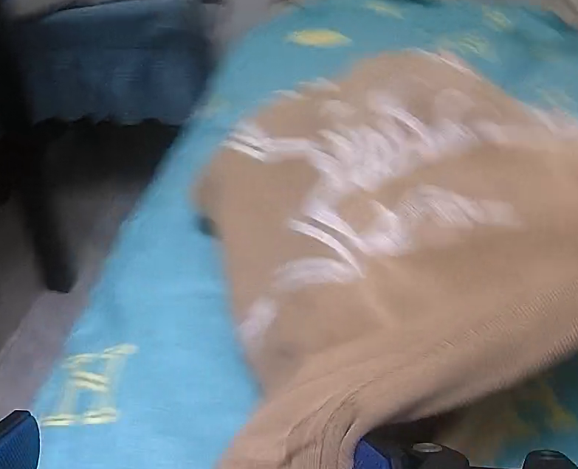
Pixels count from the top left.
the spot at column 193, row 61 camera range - 94.7 centimetres
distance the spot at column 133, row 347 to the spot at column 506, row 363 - 18.0 centimetres
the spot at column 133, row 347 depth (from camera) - 26.0 centimetres
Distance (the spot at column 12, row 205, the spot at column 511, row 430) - 113.6 centimetres
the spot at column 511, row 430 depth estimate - 20.7 centimetres
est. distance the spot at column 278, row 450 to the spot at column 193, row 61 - 90.2 centimetres
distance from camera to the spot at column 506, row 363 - 14.9 centimetres
